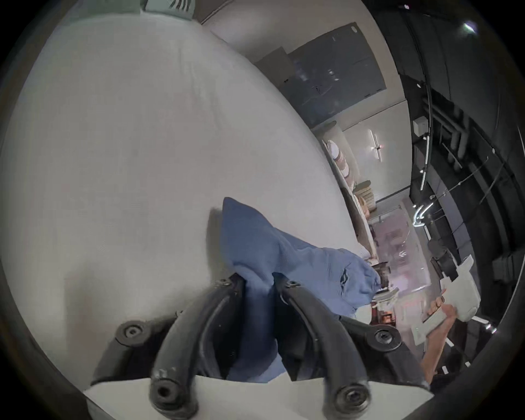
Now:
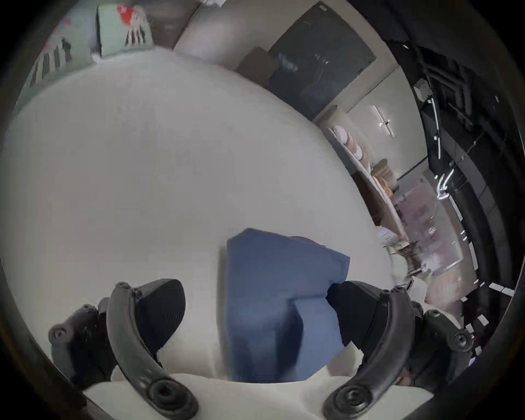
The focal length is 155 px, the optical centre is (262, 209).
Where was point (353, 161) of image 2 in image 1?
[339, 177]
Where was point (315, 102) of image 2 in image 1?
[316, 114]
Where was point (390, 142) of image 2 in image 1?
[377, 166]
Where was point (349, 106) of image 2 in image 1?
[347, 125]
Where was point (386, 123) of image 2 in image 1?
[378, 148]
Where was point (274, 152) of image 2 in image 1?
[297, 160]
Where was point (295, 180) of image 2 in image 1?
[311, 188]
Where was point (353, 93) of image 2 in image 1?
[354, 114]
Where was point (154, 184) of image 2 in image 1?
[231, 167]
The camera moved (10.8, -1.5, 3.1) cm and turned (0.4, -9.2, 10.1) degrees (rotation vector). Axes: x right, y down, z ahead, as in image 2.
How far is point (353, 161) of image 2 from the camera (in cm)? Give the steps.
Match in image 1: (339, 177)
Lens distortion: too large to triangulate
Estimated depth ≈ 183.5 cm
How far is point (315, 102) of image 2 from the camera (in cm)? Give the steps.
Match in image 1: (316, 114)
Lens distortion: too large to triangulate
Estimated depth ≈ 230.6 cm
